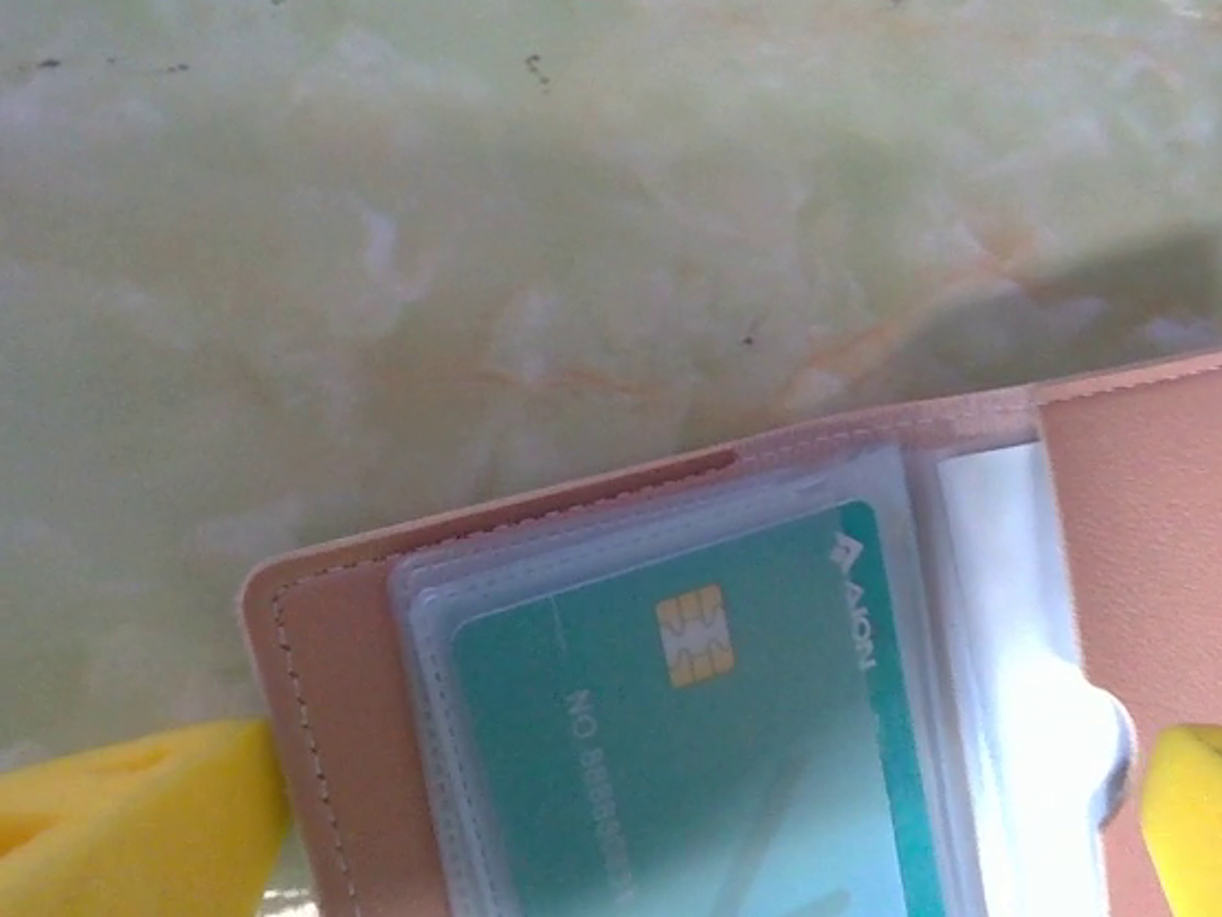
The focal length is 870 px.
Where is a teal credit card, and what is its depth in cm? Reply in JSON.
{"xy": [695, 750], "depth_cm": 9.3}
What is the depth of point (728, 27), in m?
0.11
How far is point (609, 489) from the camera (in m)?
0.10
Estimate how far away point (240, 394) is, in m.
0.10
